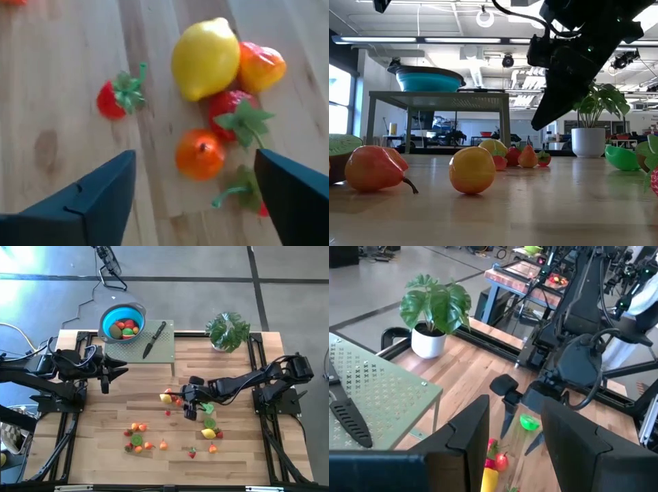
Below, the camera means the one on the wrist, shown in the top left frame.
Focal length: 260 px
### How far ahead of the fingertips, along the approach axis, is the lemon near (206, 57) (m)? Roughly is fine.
0.06 m.

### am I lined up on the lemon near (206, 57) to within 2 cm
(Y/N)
N.

